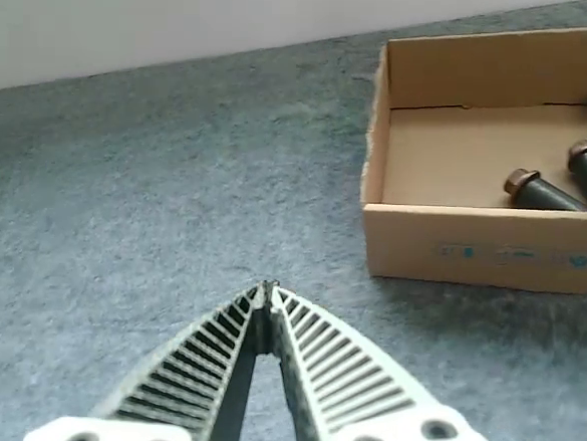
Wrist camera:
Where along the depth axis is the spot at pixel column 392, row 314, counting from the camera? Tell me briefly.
The camera is 219 mm from the spot at pixel column 392, row 314.

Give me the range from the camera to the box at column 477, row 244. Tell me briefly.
The depth is 198 mm.

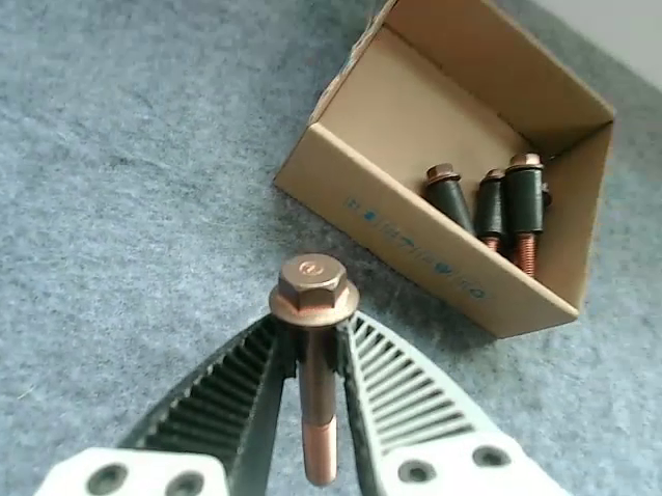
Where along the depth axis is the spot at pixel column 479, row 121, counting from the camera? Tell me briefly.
The camera is 307 mm from the spot at pixel column 479, row 121.

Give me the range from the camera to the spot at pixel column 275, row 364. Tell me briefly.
The depth is 108 mm.

